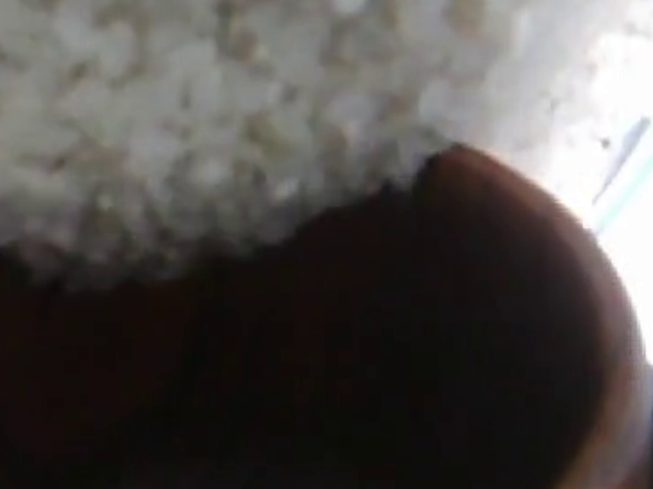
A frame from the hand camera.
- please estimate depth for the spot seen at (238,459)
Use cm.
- Around 12.7cm.
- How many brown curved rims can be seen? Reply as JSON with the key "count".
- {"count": 1}
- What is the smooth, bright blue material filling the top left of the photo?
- The material at the top left isn't smooth or bright blue; it is whitish and looks grainy or lumpy.
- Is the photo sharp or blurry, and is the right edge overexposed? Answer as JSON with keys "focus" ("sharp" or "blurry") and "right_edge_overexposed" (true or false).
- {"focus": "blurry", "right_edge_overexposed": true}
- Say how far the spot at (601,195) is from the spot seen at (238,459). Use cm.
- Around 6.7cm.
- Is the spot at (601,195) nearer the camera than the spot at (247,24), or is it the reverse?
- The spot at (247,24).
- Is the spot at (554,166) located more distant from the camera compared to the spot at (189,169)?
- Yep.
